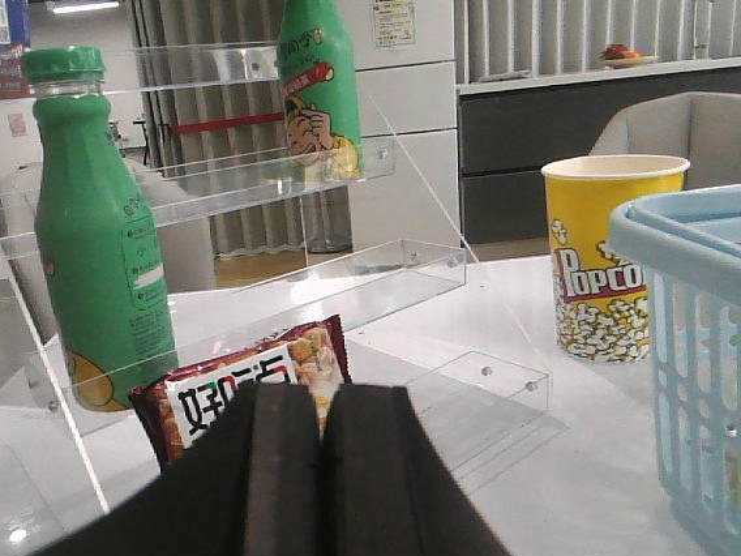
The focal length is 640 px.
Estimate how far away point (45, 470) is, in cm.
52.2
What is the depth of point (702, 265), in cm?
28.4
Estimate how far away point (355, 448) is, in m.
0.093
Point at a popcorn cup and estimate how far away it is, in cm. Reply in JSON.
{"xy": [598, 286], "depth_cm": 57.1}
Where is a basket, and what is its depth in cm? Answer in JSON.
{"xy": [681, 235], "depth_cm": 31.0}
